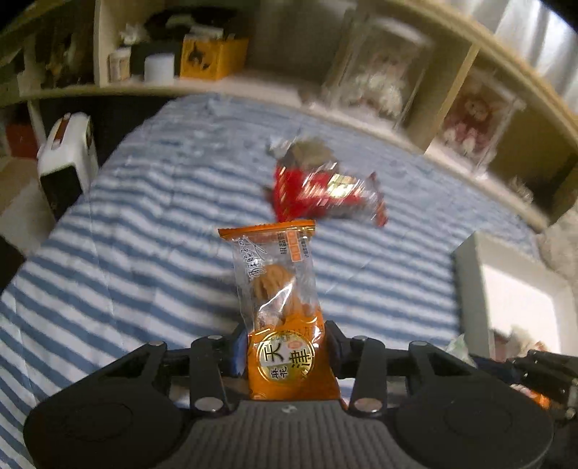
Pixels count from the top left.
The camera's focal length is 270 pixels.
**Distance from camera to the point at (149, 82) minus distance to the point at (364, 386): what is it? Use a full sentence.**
The depth gap between the point at (364, 386) and the farther point at (149, 82) is 0.341 m.

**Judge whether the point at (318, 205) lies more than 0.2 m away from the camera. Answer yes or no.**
Yes

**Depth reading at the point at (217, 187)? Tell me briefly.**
The depth of the point at (217, 187) is 0.270 m.

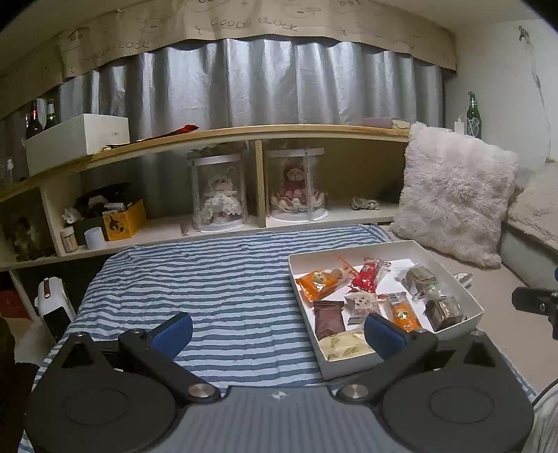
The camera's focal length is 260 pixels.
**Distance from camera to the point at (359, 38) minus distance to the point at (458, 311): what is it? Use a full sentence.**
The depth gap between the point at (458, 311) and the farther point at (359, 38) is 0.373 m.

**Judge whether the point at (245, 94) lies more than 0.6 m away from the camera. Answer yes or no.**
Yes

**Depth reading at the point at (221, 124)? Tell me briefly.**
The depth of the point at (221, 124) is 0.884 m.

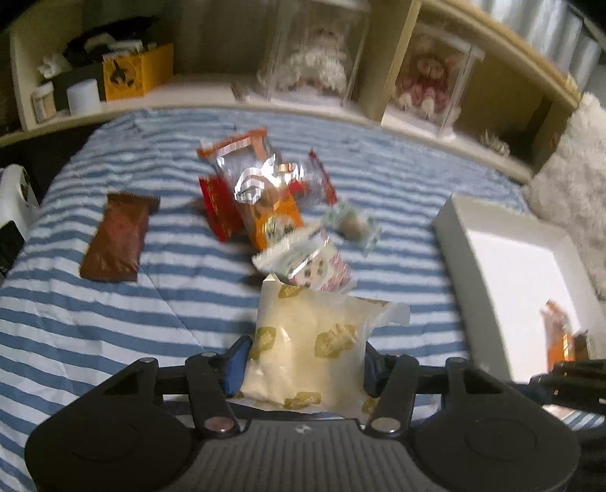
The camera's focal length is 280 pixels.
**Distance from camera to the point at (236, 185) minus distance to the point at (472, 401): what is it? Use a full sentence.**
The depth gap between the point at (472, 401) and the farther point at (236, 185) is 0.139 m.

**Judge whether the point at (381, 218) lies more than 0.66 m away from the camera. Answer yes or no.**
No

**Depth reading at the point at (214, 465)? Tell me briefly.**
The depth of the point at (214, 465) is 0.047 m.

